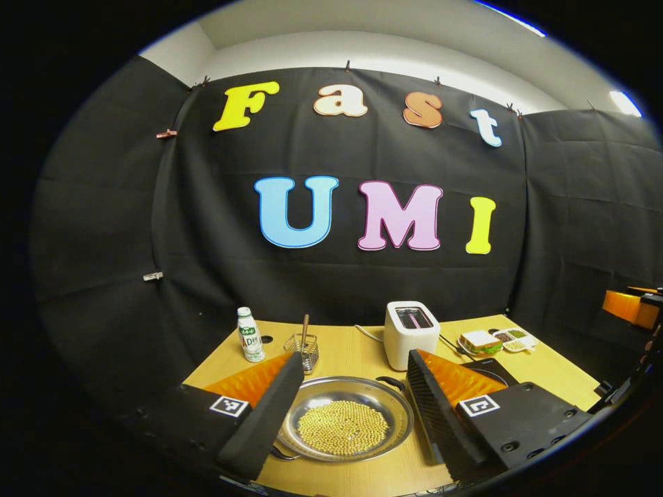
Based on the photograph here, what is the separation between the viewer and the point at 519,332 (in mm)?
566

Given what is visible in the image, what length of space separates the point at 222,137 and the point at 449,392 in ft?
3.85

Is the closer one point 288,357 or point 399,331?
point 288,357

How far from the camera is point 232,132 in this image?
32.96 inches

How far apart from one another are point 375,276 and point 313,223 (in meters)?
0.35

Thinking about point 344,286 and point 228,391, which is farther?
point 344,286

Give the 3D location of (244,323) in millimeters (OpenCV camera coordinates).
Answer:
(-243, 228, 550)

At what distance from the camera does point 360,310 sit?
37.03 inches

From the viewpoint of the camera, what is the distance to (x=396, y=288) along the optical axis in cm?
92.0

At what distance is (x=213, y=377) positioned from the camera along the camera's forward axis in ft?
1.50

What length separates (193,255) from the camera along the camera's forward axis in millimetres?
880

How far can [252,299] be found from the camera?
35.50 inches

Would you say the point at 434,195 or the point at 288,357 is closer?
the point at 288,357

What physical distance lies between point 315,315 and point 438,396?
0.92 m

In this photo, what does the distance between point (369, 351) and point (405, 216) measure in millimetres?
603

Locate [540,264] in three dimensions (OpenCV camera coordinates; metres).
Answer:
(1.091, 0.091, 0.787)

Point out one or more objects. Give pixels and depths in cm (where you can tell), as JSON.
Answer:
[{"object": "small bottle", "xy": [251, 335], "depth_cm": 55.2}, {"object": "plate", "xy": [467, 351], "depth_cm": 52.3}, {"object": "wooden table", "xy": [356, 355], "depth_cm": 63.4}, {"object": "white toaster", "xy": [411, 330], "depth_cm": 49.4}, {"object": "stick", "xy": [302, 348]}, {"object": "pot", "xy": [345, 417], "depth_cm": 35.3}]

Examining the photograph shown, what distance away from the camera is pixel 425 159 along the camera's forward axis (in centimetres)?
83.4
